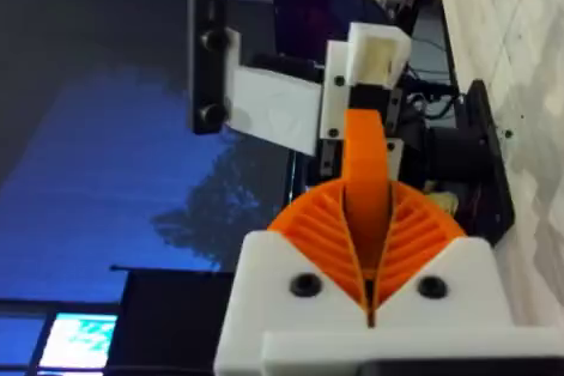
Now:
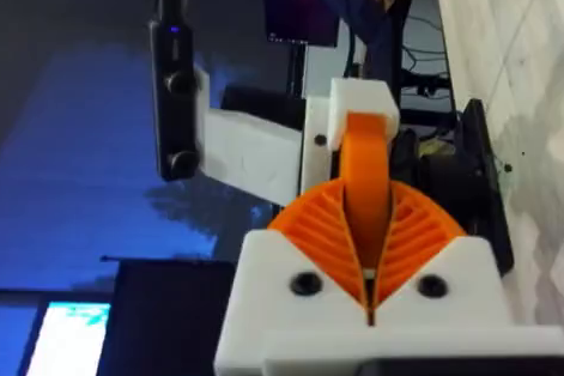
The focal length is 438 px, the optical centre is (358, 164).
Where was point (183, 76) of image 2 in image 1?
[217, 34]
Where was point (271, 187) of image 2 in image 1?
[292, 135]
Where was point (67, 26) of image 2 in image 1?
[85, 47]
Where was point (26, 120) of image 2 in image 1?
[42, 135]
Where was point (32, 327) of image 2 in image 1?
[39, 338]
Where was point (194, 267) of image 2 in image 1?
[201, 278]
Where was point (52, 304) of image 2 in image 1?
[59, 315]
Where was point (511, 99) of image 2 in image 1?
[511, 71]
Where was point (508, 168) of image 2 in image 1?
[508, 133]
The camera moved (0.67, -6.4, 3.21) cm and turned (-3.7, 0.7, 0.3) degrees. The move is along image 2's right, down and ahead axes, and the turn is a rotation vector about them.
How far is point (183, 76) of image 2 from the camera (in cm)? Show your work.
Match in image 1: (217, 34)
Lens distortion: small
Without the rotation = (217, 34) rotated by (3.7, -0.7, -0.3) degrees = (207, 3)
Parallax in y = 3 − 76 = -73 px
Pixels from centre = 3 − 164 = -161 px
Depth = (focal length × move down − pixels from centre × move ahead) / parallax = (438 × (-6.4) − (-161) × 3.21) / (-73) = (-2803.2 − (-516.81)) / (-73) = -2286.39 / (-73) = 31.3 cm
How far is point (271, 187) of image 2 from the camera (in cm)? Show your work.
Match in image 1: (292, 135)
Lens distortion: small
Without the rotation = (292, 135) rotated by (3.7, -0.7, -0.3) degrees = (286, 107)
Parallax in y = 107 − 187 = -80 px
Pixels from centre = 107 − 164 = -57 px
Depth = (focal length × move down − pixels from centre × move ahead) / parallax = (438 × (-6.4) − (-57) × 3.21) / (-80) = (-2803.2 − (-182.97)) / (-80) = -2620.23 / (-80) = 32.8 cm
